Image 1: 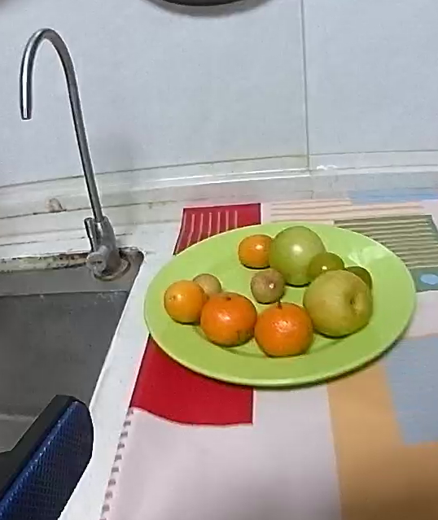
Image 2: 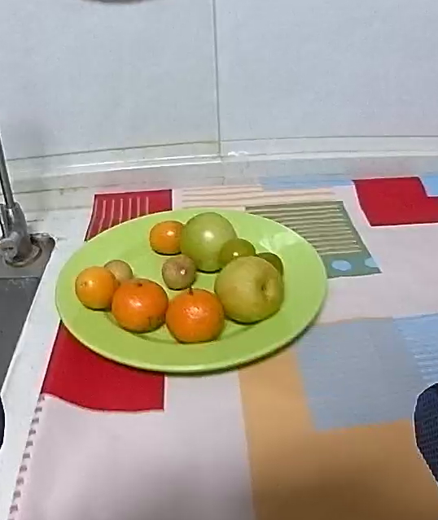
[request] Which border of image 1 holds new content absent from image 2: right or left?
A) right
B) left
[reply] B)
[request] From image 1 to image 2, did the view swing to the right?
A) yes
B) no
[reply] A)
